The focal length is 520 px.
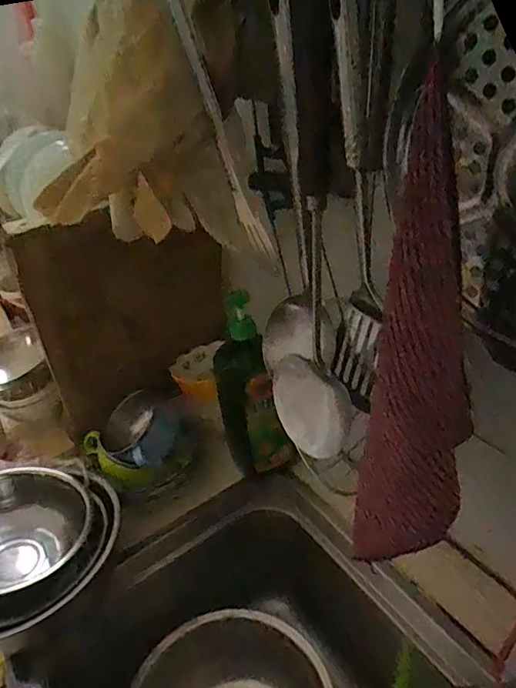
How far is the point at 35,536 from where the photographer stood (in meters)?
0.700

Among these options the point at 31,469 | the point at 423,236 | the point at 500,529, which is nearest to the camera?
the point at 423,236

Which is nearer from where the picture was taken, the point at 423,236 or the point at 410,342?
the point at 423,236

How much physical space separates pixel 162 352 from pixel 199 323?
0.259 feet

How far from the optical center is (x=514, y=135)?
0.334 meters

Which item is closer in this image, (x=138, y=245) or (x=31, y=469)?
(x=138, y=245)

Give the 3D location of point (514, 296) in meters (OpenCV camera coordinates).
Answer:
(0.183, -0.034, 0.374)

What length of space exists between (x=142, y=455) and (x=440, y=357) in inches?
19.44

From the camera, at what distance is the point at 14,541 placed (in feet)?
2.268

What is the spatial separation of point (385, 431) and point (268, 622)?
0.488 metres

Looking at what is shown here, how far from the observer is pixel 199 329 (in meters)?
0.850

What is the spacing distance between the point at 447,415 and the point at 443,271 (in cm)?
11.7

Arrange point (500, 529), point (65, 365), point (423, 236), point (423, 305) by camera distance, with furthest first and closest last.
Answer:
point (65, 365)
point (500, 529)
point (423, 305)
point (423, 236)

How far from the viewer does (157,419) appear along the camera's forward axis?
2.462 ft

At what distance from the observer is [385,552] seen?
0.438 m

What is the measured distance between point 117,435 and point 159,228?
0.363m

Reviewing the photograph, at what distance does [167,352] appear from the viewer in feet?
2.814

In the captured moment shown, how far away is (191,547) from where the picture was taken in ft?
2.442

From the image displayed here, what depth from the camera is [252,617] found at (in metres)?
0.748

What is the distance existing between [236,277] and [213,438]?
241mm

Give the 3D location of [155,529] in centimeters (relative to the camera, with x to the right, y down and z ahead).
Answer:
(-14.3, 25.9, 73.2)

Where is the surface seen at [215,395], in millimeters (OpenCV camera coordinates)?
(-64, 78, 789)

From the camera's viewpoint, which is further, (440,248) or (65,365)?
(65,365)
